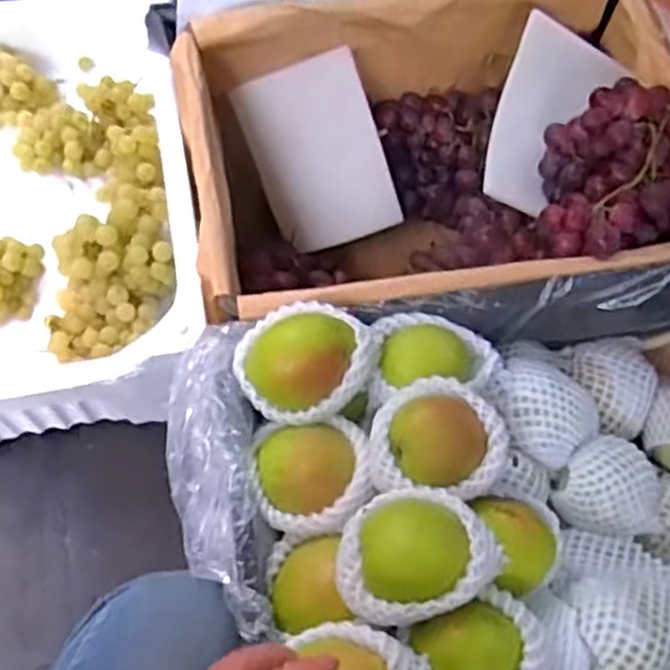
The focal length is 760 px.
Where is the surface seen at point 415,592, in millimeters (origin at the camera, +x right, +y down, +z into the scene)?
(53, 169, 488)

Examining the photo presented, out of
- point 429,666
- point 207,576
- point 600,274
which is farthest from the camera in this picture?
point 600,274

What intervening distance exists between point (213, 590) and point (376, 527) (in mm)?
130

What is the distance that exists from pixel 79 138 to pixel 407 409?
58.7 centimetres

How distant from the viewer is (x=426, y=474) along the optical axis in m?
0.542

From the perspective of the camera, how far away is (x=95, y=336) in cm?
78.6

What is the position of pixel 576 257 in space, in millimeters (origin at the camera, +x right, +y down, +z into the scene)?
(208, -67, 660)

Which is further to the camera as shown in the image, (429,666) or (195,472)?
(195,472)

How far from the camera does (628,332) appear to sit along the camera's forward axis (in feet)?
2.321

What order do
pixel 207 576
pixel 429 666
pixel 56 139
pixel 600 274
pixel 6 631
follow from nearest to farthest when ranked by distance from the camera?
1. pixel 429 666
2. pixel 207 576
3. pixel 600 274
4. pixel 6 631
5. pixel 56 139

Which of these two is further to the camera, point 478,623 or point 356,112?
point 356,112

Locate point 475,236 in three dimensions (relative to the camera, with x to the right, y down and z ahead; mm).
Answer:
(140, -97, 759)

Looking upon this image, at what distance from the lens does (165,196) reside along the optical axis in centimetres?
84.6

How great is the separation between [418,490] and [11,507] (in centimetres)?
53.0

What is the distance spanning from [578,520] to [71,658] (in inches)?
16.00

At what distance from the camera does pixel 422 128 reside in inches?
35.16

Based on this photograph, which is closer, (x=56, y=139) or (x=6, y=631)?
(x=6, y=631)

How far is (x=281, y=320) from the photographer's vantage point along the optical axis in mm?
599

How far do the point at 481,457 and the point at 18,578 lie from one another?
0.546 metres

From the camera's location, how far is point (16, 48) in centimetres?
98.7

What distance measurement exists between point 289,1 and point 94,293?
14.15 inches

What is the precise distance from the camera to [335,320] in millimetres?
590

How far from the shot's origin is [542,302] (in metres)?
0.659
